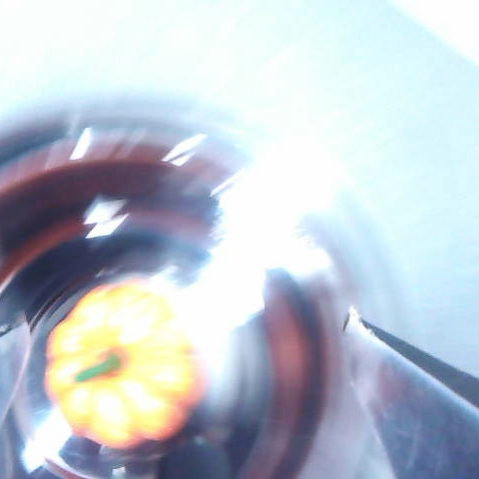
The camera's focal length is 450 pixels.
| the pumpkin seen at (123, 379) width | 7.5cm |
